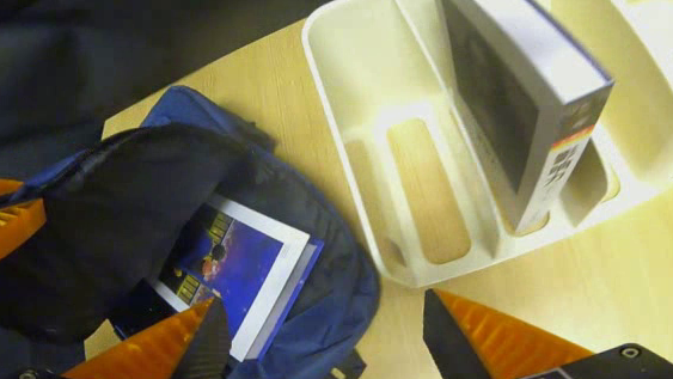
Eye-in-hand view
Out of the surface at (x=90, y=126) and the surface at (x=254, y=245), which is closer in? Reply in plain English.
The surface at (x=254, y=245) is in front.
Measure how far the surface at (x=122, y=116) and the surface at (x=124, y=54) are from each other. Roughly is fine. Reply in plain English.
Looks like 173 millimeters.
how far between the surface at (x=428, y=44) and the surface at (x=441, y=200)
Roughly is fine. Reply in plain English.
It's about 176 millimeters.
